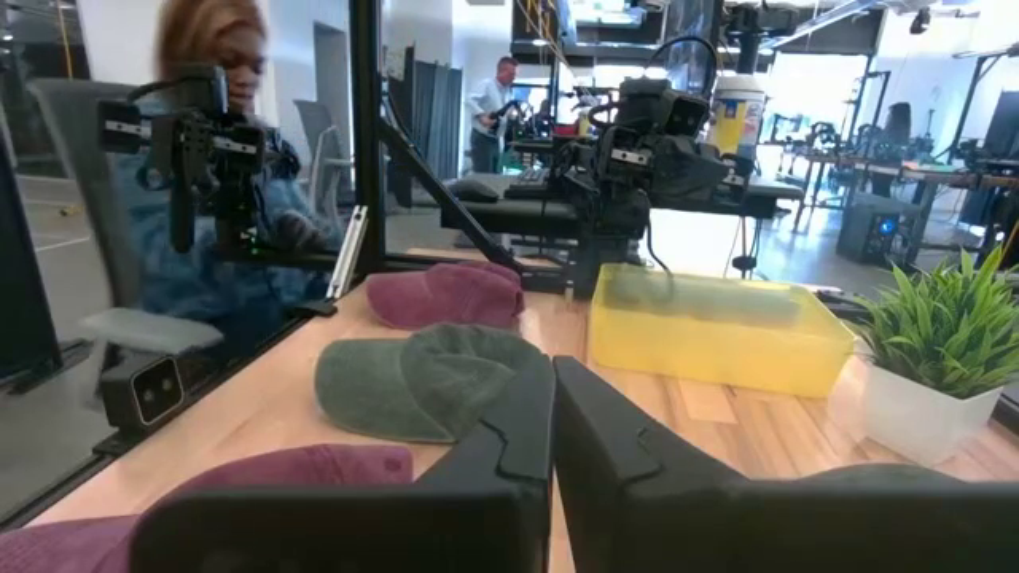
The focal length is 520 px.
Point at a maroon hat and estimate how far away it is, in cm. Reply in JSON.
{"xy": [468, 293], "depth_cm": 63.5}
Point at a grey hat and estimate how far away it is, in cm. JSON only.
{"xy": [408, 390], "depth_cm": 41.7}
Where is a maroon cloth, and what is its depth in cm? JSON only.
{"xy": [83, 546], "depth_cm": 25.1}
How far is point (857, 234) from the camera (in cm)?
409.1
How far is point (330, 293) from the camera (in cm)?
70.0
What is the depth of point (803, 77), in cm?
419.0
